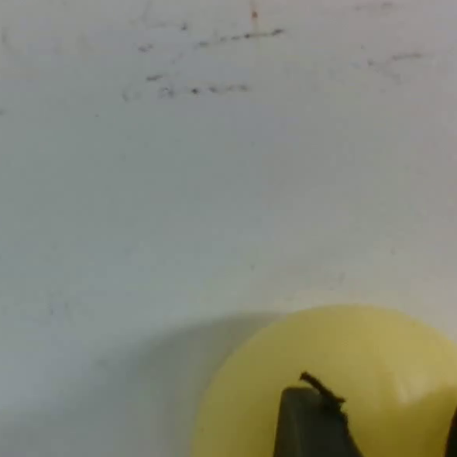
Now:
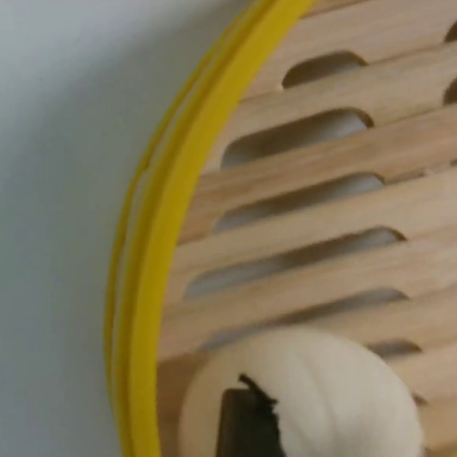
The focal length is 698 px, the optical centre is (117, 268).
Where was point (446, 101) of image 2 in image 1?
out of view
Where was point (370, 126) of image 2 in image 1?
out of view
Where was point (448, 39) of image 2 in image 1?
out of view
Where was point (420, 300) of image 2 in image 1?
out of view
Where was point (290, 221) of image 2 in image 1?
out of view
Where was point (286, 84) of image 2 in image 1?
out of view
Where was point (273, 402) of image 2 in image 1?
on the gripper
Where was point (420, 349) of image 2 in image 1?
out of view
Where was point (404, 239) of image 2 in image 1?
out of view
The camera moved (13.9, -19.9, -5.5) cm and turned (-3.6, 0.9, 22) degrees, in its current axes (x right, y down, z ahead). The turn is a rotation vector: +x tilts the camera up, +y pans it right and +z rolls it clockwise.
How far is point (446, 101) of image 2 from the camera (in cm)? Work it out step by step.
Match in image 1: out of view, so can't triangulate
Depth ≈ 16.4 cm
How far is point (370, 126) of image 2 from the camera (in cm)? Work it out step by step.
Match in image 1: out of view, so can't triangulate
Depth ≈ 16.3 cm
